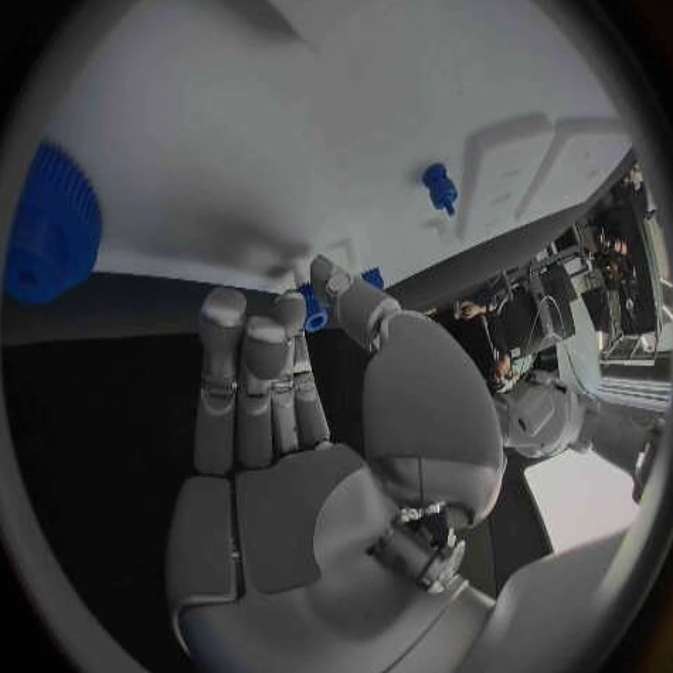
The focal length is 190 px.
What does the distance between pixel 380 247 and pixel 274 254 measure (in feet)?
0.272

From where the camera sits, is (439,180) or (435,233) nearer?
(439,180)

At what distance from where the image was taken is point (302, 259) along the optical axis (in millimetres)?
129

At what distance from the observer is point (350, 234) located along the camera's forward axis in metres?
0.118

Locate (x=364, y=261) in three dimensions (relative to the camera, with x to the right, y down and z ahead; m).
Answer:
(0.025, -0.053, 0.162)

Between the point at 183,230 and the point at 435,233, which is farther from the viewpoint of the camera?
the point at 435,233

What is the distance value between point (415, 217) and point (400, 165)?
5.0 centimetres

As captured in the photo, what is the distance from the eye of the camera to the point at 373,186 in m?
0.084

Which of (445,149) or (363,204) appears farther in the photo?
(363,204)

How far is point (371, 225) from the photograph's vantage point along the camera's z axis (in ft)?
0.379

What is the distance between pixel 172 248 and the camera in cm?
7.0

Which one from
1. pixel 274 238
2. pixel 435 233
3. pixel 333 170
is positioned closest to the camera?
pixel 333 170

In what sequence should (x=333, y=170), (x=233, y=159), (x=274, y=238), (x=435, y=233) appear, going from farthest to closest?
1. (x=435, y=233)
2. (x=274, y=238)
3. (x=333, y=170)
4. (x=233, y=159)

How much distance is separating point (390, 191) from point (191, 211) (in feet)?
0.317

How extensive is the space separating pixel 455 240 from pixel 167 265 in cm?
23.8

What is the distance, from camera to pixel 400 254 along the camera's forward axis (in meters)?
0.168

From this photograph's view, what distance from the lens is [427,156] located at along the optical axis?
6.9cm

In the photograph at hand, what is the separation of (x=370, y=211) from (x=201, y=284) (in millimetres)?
119

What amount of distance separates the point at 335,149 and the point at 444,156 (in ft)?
0.184

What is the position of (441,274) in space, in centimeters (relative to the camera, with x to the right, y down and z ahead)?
(18.3, -8.7, 29.7)

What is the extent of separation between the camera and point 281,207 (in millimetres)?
80

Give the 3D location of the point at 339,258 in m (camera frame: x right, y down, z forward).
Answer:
(0.002, -0.048, 0.143)

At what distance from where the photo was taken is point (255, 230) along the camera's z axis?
87mm
